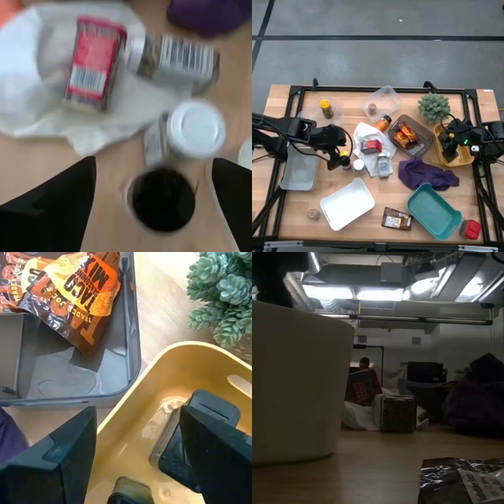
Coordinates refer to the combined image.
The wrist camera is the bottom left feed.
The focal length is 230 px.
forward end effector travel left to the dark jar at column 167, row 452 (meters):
0.017
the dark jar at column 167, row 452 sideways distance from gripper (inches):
right 0.8
